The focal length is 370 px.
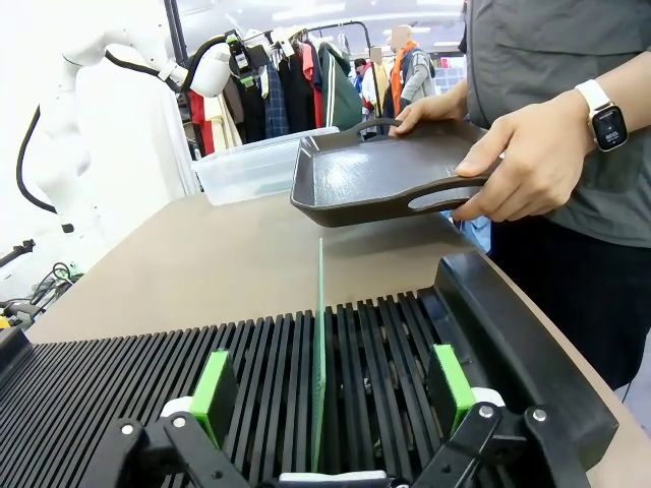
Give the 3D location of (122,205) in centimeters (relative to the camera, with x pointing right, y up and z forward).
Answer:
(-116.6, 26.4, 187.3)

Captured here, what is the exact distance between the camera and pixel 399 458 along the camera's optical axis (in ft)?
0.484

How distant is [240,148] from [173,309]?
635 millimetres

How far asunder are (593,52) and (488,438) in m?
0.386

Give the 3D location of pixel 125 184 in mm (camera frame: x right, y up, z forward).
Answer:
(-1130, 379, 1836)

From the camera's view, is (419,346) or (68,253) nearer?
(419,346)

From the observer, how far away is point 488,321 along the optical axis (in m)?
0.182

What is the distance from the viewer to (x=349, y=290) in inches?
13.30

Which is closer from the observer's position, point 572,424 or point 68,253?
point 572,424

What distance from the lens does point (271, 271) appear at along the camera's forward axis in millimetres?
411

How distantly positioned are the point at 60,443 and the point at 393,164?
513mm

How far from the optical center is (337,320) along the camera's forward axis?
276mm

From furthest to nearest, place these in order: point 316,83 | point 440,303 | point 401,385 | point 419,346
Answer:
point 316,83, point 440,303, point 419,346, point 401,385

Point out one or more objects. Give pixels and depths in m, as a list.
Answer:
- PCB (320,347): 0.236 m

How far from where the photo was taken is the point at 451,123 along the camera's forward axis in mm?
606

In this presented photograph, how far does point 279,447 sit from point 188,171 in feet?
7.402

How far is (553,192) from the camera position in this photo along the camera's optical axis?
27.0 centimetres

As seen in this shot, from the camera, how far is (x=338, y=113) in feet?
5.717
